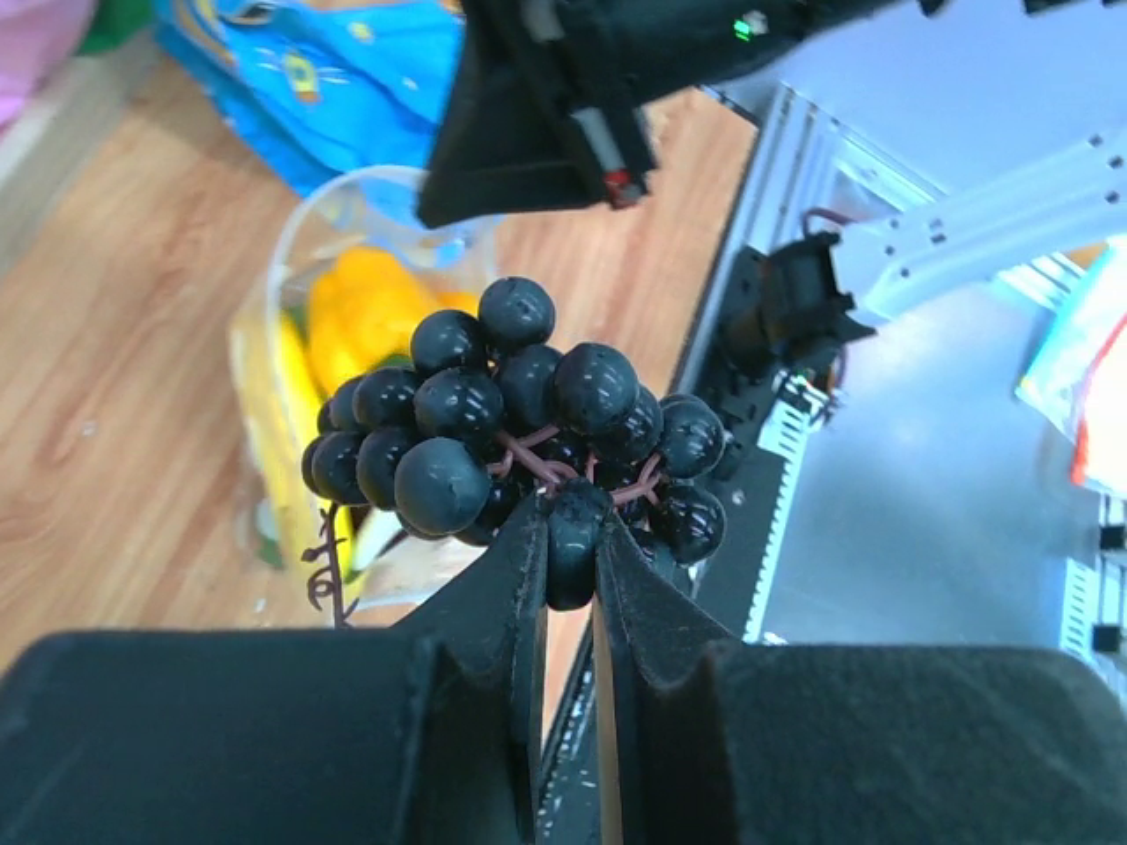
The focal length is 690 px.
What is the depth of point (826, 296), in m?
0.47
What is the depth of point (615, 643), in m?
0.08
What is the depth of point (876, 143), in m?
0.75
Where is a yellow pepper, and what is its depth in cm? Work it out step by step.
Position in the image: (370, 303)
Edge pixels: (313, 369), (406, 270)
Apparent span = sqrt((406 - 313)**2 + (369 - 270)**2) = 136 px
Real span ~ 6.6 cm
Distance from the camera = focal length * real span / apparent span = 690 * 6.6 / 136 = 33.5 cm
